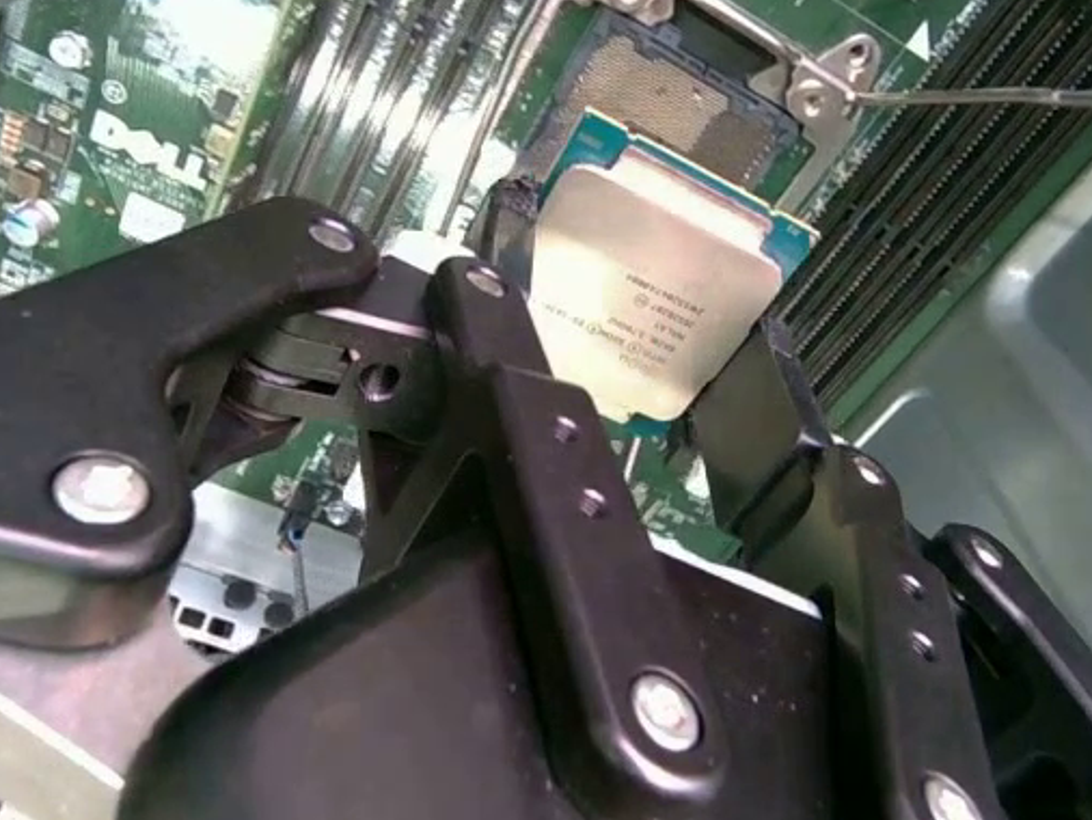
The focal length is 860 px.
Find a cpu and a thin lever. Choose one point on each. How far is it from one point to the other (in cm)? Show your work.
Cpu: at (659, 292), depth ≈ 14.8 cm
Thin lever: at (1021, 93), depth ≈ 14.1 cm
Difference across the image ≈ 6.8 cm
Depth difference = 14.8 - 14.1 = 0.7 cm
Straight-line distance = sqrt(difference across the image^2 + depth difference^2) = sqrt(6.8^2 + 0.7^2) = 6.8 cm
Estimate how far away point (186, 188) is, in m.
0.201
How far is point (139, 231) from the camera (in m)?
0.206
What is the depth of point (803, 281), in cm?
21.2
